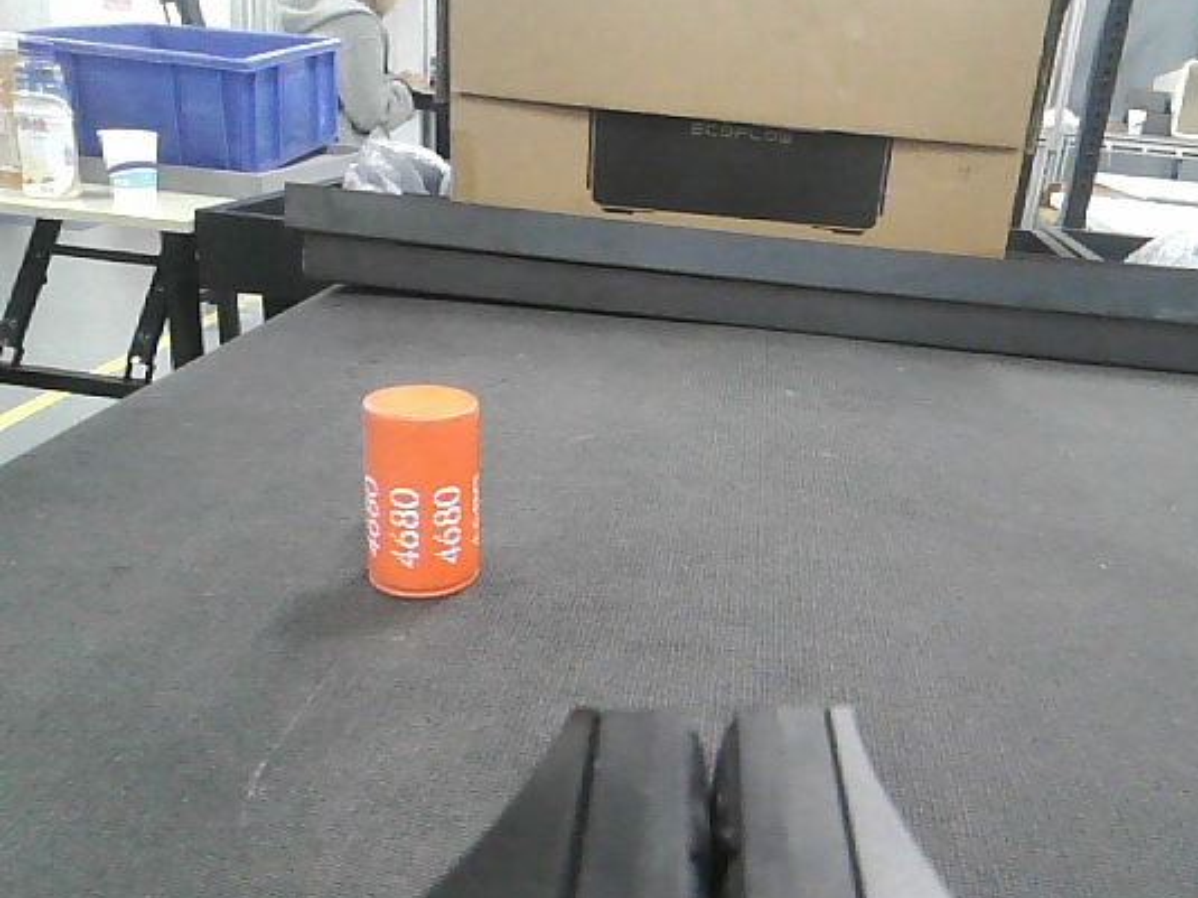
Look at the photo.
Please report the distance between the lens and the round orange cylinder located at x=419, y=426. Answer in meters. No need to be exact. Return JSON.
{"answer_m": 0.44}

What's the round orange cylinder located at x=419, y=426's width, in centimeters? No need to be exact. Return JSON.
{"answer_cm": 4}

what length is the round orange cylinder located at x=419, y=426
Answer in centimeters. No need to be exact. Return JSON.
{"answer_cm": 9}

